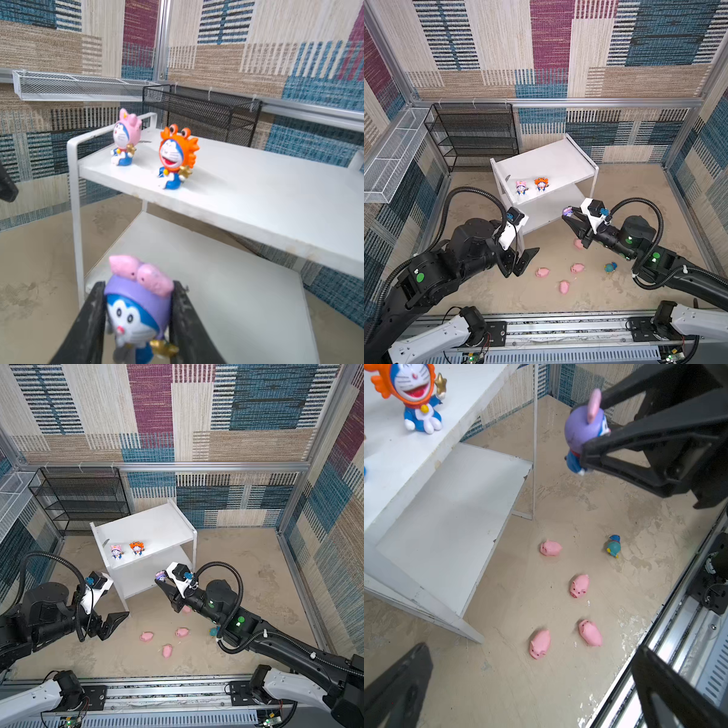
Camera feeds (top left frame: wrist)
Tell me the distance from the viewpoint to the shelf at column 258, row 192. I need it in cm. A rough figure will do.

21

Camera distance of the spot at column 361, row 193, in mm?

248

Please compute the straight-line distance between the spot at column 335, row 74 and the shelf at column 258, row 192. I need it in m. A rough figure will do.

0.42

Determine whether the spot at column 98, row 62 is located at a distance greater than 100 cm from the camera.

nope

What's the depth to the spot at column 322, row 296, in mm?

592

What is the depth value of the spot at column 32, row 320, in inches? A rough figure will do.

14

